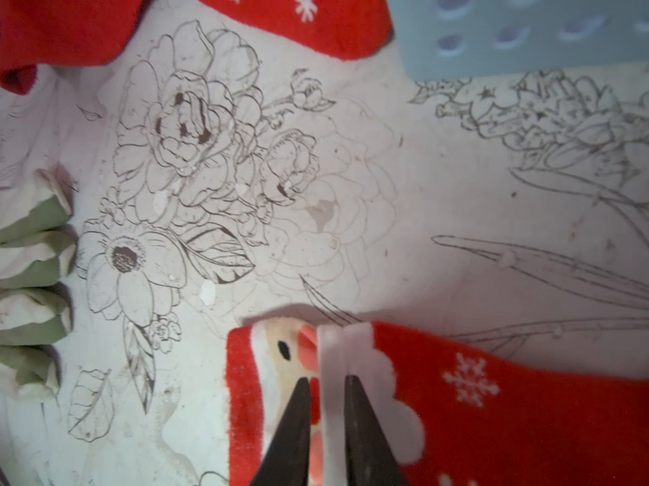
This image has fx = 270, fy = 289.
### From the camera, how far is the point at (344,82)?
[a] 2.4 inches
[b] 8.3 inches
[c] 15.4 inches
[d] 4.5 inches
d

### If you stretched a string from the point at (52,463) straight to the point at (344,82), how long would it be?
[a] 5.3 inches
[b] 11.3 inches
b

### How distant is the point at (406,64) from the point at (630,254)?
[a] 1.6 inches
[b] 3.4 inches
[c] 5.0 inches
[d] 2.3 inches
b

